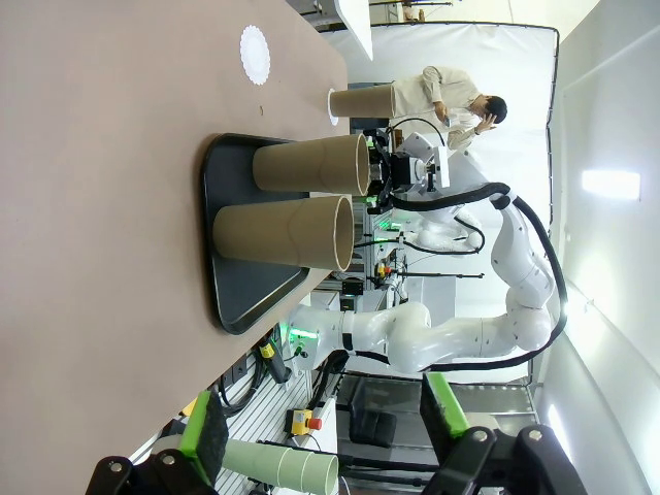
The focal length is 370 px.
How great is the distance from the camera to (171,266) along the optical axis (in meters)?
0.376

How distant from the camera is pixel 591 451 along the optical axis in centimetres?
218.5

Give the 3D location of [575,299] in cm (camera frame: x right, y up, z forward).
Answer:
(232.4, -40.5, 289.7)

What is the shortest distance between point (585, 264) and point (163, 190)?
11.377ft

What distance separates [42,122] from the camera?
20.5cm

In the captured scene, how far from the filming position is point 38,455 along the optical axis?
19.5 centimetres

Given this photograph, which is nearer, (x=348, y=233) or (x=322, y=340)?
(x=348, y=233)

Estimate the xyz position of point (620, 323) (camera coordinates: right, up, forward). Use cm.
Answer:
(222.4, -50.7, 215.2)

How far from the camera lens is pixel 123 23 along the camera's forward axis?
0.260 metres

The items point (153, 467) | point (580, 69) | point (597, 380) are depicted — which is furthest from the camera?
point (580, 69)

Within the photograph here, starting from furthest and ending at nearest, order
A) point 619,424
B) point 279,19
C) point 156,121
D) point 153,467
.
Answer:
point 619,424
point 279,19
point 156,121
point 153,467

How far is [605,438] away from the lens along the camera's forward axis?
203.8 centimetres

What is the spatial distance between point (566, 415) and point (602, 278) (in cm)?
131.9

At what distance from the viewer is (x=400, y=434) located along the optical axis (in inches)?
111.73

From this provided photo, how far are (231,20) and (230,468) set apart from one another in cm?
78.4

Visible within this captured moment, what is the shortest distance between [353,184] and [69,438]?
1.397 feet

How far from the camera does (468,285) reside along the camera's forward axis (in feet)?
11.053

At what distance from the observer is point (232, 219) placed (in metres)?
0.431

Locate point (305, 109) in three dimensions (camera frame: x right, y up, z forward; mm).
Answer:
(-39, 318, 776)

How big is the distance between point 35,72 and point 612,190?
10.937ft

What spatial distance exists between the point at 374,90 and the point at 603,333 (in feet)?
9.215

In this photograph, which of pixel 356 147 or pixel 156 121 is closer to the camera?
pixel 156 121

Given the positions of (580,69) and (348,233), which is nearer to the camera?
(348,233)
